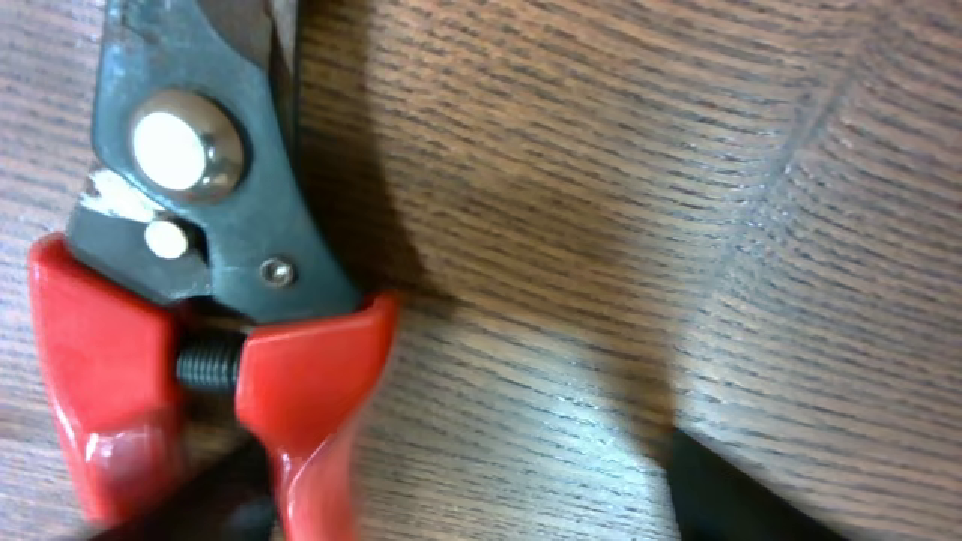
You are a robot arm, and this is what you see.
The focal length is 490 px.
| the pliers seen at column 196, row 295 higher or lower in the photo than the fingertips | higher |
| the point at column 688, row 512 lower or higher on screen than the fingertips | lower |
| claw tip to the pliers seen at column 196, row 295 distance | 57 mm |
